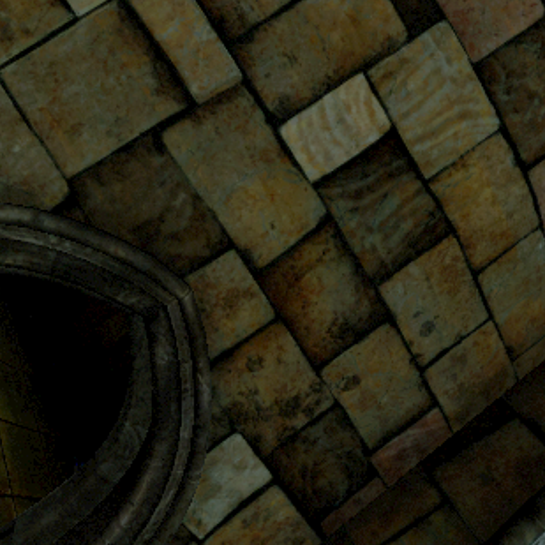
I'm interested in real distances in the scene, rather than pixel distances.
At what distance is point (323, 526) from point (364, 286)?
4.33ft

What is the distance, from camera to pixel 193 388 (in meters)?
2.45

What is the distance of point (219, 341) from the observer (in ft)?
8.10

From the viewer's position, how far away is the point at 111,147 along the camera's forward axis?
7.04 feet

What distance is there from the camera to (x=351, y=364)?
109 inches

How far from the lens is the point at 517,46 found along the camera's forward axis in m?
2.49

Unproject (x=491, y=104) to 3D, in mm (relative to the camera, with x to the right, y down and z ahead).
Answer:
(972, -766, 2536)

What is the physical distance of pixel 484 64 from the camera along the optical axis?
8.10ft

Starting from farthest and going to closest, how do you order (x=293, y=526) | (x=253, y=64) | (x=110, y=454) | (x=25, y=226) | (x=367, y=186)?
(x=293, y=526) > (x=110, y=454) > (x=367, y=186) > (x=253, y=64) > (x=25, y=226)

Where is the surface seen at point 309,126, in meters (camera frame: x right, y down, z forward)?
(0.15, -0.63, 2.33)

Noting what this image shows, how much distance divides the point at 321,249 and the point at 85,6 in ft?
4.67

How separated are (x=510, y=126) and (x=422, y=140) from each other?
448 mm

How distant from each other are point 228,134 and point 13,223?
90cm

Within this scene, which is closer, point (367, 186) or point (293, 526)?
point (367, 186)

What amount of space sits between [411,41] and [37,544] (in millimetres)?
2827

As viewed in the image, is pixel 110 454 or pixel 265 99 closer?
pixel 265 99

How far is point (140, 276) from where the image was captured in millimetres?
2245

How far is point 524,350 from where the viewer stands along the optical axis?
127 inches

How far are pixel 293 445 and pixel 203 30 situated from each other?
191cm

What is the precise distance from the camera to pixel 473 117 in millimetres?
2527

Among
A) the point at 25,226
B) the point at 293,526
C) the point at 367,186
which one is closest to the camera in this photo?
the point at 25,226

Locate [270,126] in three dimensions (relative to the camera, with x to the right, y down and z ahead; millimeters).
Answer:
(-9, -617, 2285)

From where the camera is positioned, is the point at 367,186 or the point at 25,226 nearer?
the point at 25,226
